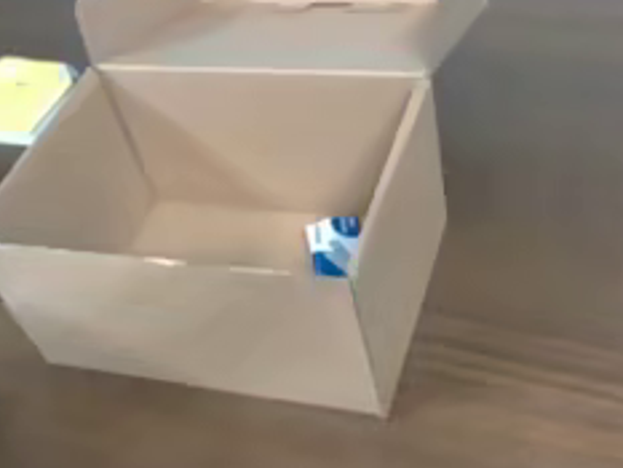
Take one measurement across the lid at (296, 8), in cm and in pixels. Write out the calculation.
Actual size ≈ 22.5 cm
Endpoints: (78, 8), (479, 8)
Size in pixels = 479 - 78 = 401 px
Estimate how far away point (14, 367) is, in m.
0.48
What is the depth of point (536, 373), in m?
0.42
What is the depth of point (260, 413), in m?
0.43
